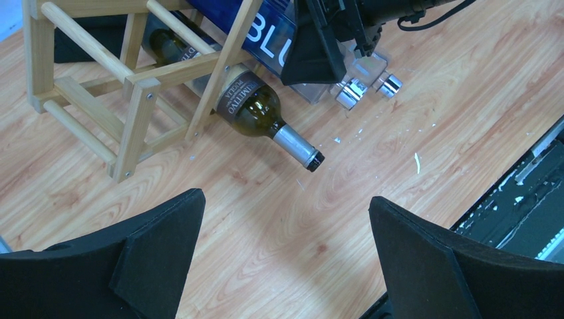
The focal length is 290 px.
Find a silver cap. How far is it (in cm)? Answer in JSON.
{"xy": [392, 84], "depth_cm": 39.2}
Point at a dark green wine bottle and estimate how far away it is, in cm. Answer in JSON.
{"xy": [249, 109], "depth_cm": 35.4}
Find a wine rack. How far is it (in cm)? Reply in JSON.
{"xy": [53, 93], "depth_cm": 30.2}
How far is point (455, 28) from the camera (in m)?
0.502
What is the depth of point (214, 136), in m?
0.458
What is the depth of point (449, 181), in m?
0.467
